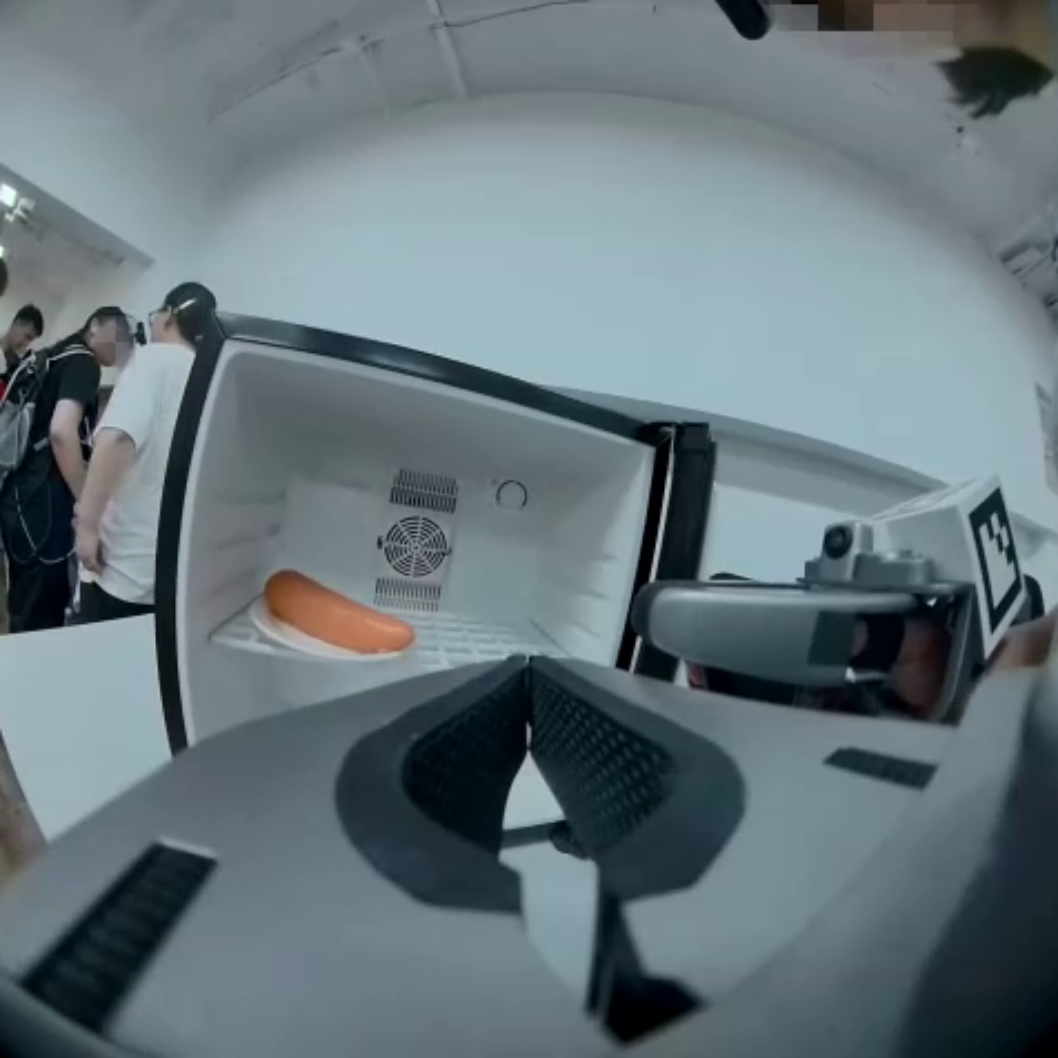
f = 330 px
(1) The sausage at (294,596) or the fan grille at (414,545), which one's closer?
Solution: the sausage
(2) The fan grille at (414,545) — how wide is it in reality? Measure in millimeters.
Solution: 85 mm
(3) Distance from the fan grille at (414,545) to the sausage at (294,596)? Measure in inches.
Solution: 7.0 in
